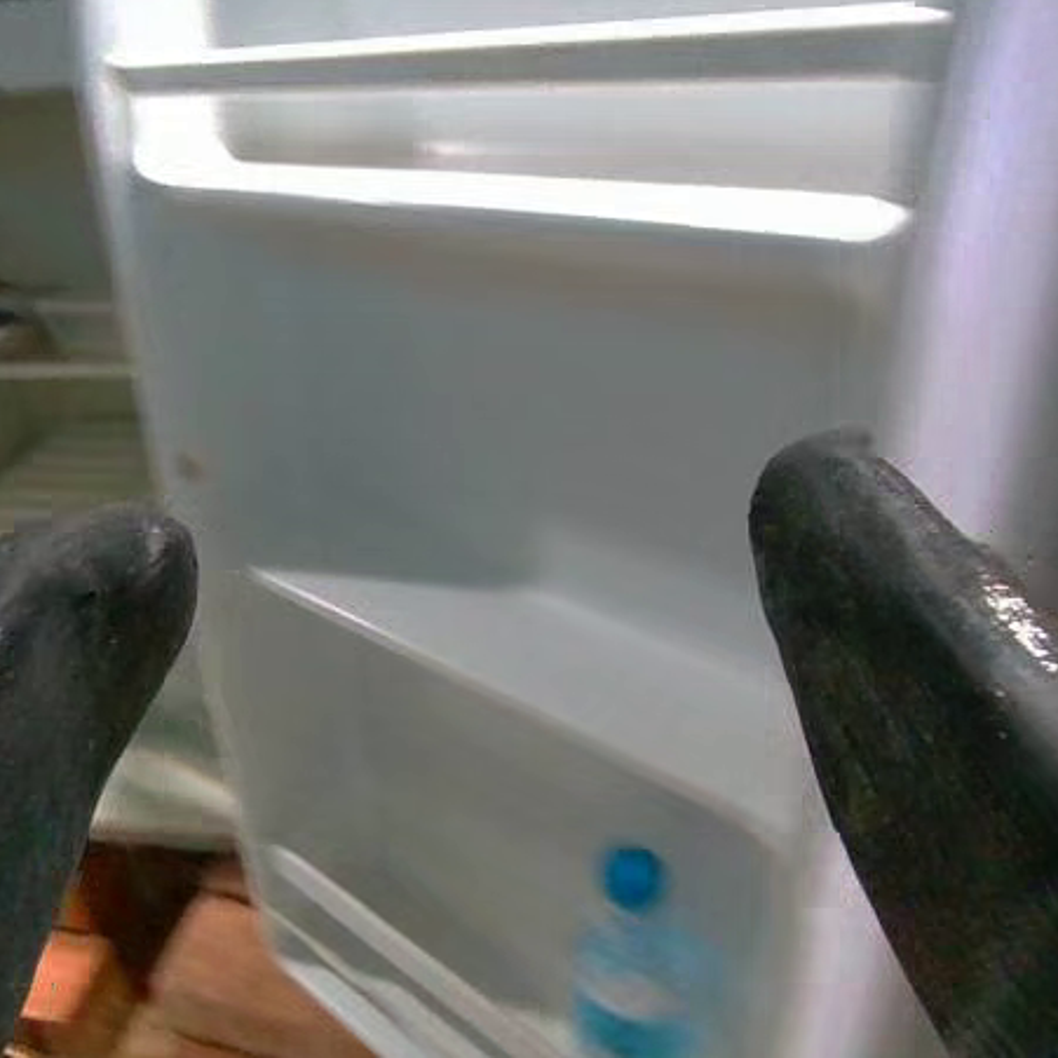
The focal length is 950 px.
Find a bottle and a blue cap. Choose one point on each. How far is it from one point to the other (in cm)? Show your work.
Bottle: pixel (636, 1000), depth ≈ 44.5 cm
Blue cap: pixel (632, 869), depth ≈ 42.7 cm
Offset across the image ≈ 7.0 cm
Depth offset = 44.5 − 42.7 = 1.8 cm
Distance = √(offset across the image² + depth offset²) = √(7.0² + 1.8²) = 7.2 cm
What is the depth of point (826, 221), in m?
0.247
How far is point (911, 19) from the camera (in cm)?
20.9
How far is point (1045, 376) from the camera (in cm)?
22.9
